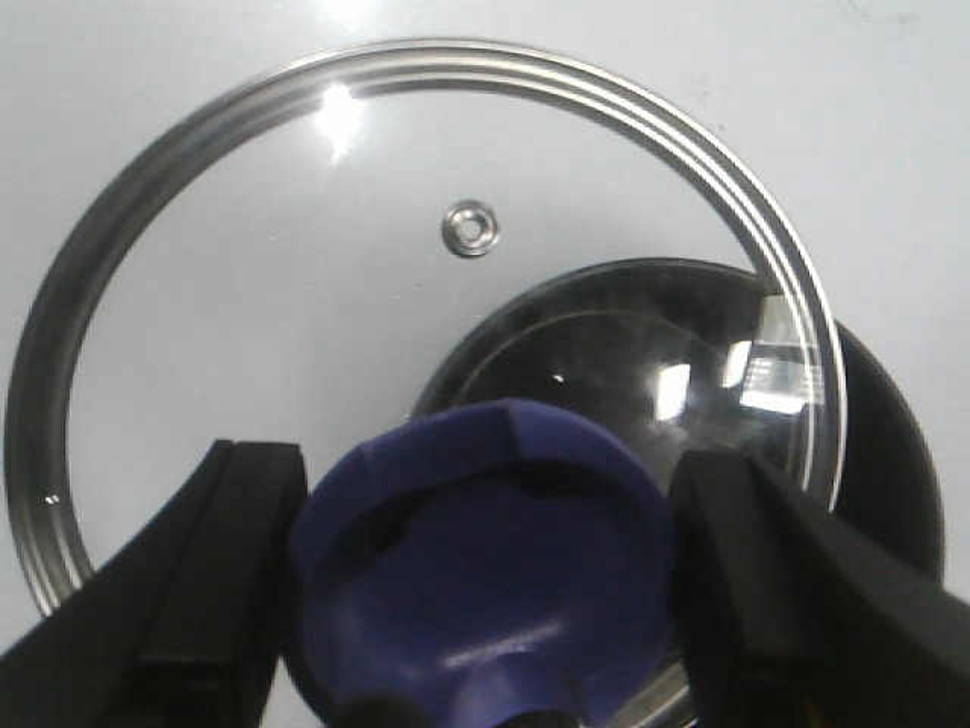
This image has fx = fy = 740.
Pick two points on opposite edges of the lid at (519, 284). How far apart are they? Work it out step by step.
Actual size: about 21.1 cm
Edges: (19, 354), (801, 246)
Size in the image = sqrt((801 - 19)^2 + (354 - 246)^2) = 789 px
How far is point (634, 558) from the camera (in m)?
0.103
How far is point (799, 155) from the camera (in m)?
0.323
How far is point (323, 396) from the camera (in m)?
0.315
